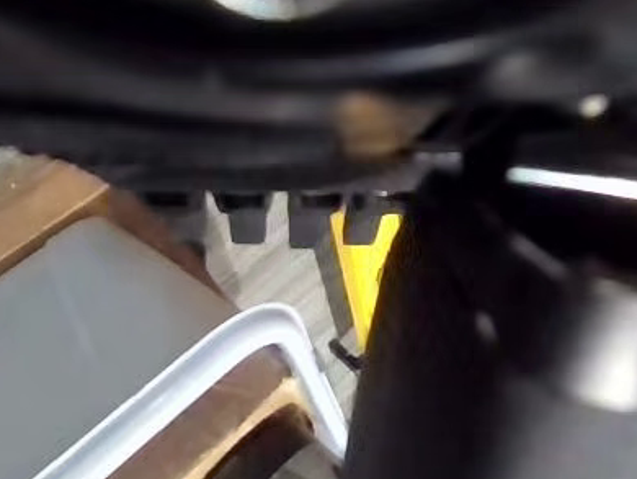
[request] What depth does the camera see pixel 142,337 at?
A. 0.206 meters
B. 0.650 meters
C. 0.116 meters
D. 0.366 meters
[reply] D.
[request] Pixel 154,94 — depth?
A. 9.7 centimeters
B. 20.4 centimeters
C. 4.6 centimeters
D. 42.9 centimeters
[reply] C.
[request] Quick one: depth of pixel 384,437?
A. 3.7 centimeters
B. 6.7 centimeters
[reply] B.
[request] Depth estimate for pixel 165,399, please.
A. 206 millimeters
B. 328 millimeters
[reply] B.
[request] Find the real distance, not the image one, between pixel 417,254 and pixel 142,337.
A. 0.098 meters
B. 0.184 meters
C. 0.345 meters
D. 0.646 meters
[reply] C.
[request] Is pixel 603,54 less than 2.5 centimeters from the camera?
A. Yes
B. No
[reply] B.
